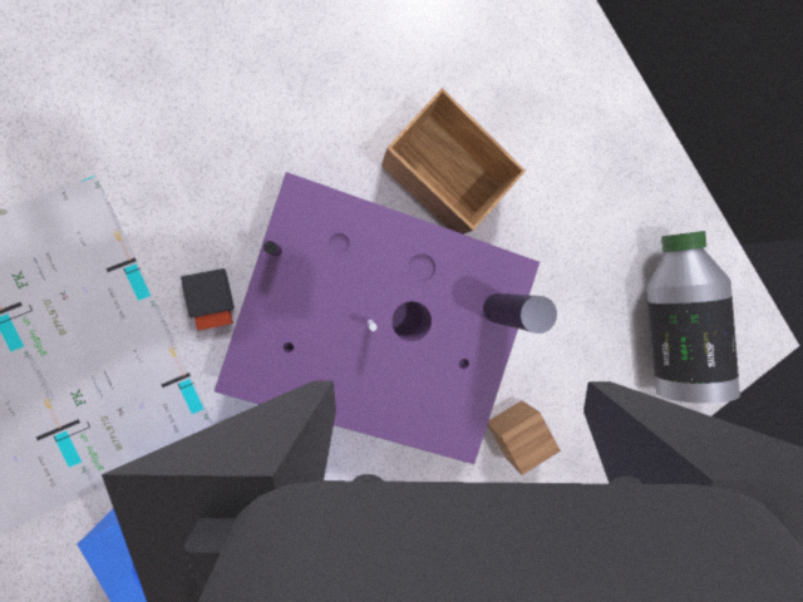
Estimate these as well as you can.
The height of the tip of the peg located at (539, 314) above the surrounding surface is 7 cm.
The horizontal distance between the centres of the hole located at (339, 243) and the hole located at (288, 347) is 8 cm.
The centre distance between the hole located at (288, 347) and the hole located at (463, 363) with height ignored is 12 cm.
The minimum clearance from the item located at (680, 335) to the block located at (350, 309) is 10 cm.
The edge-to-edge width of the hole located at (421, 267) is 2 cm.
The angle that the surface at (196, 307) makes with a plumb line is 88°.
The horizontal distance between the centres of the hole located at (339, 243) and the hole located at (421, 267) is 6 cm.
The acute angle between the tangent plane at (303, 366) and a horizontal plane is 0°.
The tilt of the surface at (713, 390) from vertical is 73°.
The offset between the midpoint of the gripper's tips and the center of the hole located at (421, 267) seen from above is 5 cm.
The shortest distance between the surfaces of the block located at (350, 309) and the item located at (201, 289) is 1 cm.
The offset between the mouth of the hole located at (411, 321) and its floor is 4 cm.
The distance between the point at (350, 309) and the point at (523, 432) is 16 cm.
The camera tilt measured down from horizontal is 82°.
